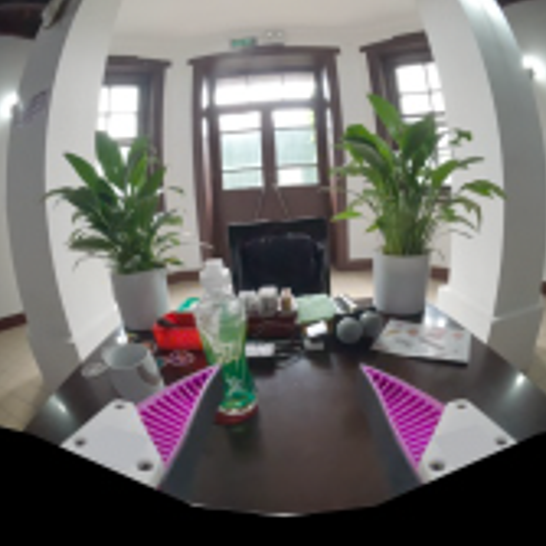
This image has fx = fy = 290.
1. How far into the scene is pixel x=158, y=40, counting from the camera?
2.51 metres.
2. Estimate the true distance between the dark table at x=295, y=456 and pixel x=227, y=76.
4.12 metres.
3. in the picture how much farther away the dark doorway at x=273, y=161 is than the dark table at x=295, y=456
3.20 metres.
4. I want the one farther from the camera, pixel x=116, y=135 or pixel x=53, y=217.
Pixel x=116, y=135.
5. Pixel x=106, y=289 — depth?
1.50 metres.
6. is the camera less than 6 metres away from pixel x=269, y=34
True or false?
True.
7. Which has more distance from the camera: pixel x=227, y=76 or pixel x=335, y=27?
Pixel x=227, y=76.
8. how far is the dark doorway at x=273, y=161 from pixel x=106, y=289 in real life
2.73 metres.
